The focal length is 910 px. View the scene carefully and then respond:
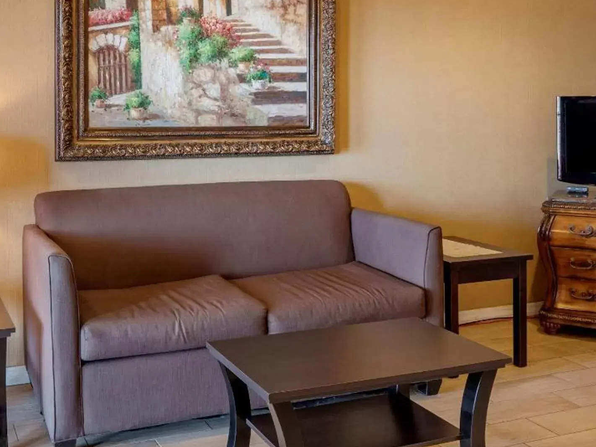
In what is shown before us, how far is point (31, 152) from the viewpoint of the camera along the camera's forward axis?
4207mm

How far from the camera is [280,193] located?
440 cm

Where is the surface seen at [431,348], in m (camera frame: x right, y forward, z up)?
(0.43, 2.89, -0.40)

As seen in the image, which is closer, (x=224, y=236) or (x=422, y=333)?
(x=422, y=333)

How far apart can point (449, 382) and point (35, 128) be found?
2.16 m

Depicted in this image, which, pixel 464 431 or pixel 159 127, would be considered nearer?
pixel 464 431

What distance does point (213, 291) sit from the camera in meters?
3.73

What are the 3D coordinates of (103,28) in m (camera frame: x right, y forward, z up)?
(-0.87, 4.24, 0.88)

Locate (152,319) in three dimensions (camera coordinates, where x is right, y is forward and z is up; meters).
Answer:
(-0.52, 3.41, -0.34)

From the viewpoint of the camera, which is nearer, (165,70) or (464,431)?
(464,431)

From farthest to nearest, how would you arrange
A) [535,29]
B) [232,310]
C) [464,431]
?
[535,29], [232,310], [464,431]

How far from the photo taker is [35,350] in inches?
146

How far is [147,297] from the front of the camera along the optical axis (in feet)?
12.1

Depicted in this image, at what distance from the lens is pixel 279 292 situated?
3806 millimetres

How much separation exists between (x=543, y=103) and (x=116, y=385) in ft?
9.72

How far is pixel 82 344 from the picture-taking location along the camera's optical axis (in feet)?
10.9

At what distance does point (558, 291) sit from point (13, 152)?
274cm

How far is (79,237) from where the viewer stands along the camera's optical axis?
4.01m

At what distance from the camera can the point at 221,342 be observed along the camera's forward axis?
305 cm

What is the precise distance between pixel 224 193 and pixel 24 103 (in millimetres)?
951

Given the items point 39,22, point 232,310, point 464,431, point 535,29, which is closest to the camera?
point 464,431

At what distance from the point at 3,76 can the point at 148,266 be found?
1034 millimetres

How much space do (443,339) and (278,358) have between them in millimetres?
567
